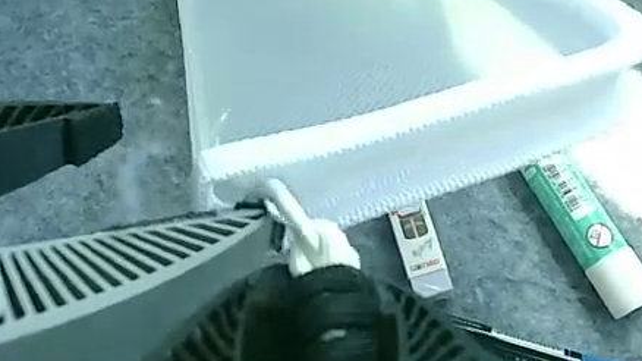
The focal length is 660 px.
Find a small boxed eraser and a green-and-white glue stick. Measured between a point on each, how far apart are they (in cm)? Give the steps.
Small boxed eraser: at (412, 223), depth ≈ 26.3 cm
Green-and-white glue stick: at (614, 270), depth ≈ 25.0 cm
Offset across the image ≈ 7.7 cm
Depth offset = 26.3 − 25.0 = 1.3 cm
Distance = √(offset across the image² + depth offset²) = √(7.7² + 1.3²) = 7.8 cm
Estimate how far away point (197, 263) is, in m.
0.126
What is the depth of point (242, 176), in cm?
15.5
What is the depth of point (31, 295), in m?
0.113
